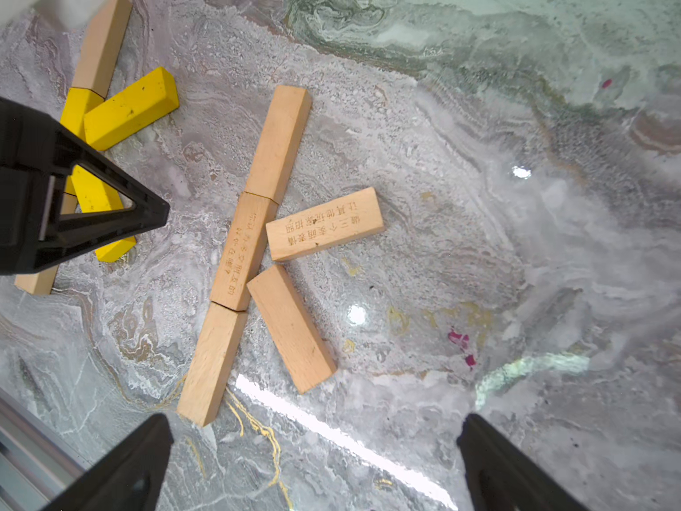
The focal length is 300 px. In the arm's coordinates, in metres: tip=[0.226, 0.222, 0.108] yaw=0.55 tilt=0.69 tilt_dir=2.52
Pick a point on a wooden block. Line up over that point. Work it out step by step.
Wooden block: pixel (303, 351)
Where the gripper would land: (361, 375)
Error right in the picture ≈ -0.032 m
Error up in the picture ≈ 0.014 m
Picture right, in the arm's axes = (cos(yaw), sin(yaw)) = (cos(0.55), sin(0.55)) = (0.853, 0.523)
Picture up, in the arm's axes = (-sin(yaw), cos(yaw)) = (-0.523, 0.853)
Move = error right × picture right + error up × picture up = -0.032 × (0.853, 0.523) + 0.014 × (-0.523, 0.853) = (-0.035, -0.005) m
Goal = tip + move = (0.226, 0.222) + (-0.035, -0.005) = (0.191, 0.217) m
Distance to move = √((-0.035)² + (-0.005)²) = 0.035 m
Already lined up (within 0.02 m)? 0.035 ≥ 0.02, so no
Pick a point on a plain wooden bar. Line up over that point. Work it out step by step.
Plain wooden bar: pixel (223, 325)
Where the gripper would land: (361, 375)
Error right in the picture ≈ -0.091 m
Error up in the picture ≈ 0.028 m
Picture right, in the arm's axes = (cos(yaw), sin(yaw)) = (cos(0.55), sin(0.55)) = (0.853, 0.523)
Picture up, in the arm's axes = (-sin(yaw), cos(yaw)) = (-0.523, 0.853)
Move = error right × picture right + error up × picture up = -0.091 × (0.853, 0.523) + 0.028 × (-0.523, 0.853) = (-0.092, -0.024) m
Goal = tip + move = (0.226, 0.222) + (-0.092, -0.024) = (0.134, 0.198) m
Distance to move = √((-0.092)² + (-0.024)²) = 0.095 m
Already lined up (within 0.02 m)? 0.095 ≥ 0.02, so no
